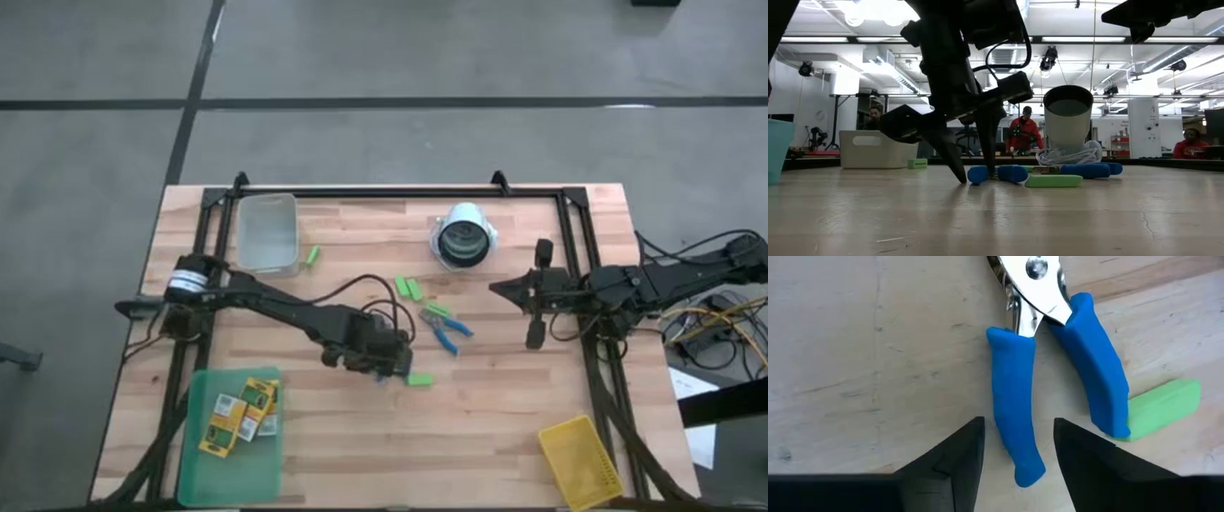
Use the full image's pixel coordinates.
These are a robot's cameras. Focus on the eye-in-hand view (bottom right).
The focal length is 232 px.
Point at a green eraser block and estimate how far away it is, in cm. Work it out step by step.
Location: (1164, 406)
Edges: (1147, 391), (1164, 426)
Span in pixels = sqrt((1164 - 1147)**2 + (426 - 391)**2) = 39 px
True span ~ 2.3 cm
Depth = focal length * true span / span in pixels = 232 * 2.3 / 39 = 13.7 cm
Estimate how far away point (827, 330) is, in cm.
7.6
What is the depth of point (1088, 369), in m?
0.099
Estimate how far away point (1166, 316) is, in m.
0.118
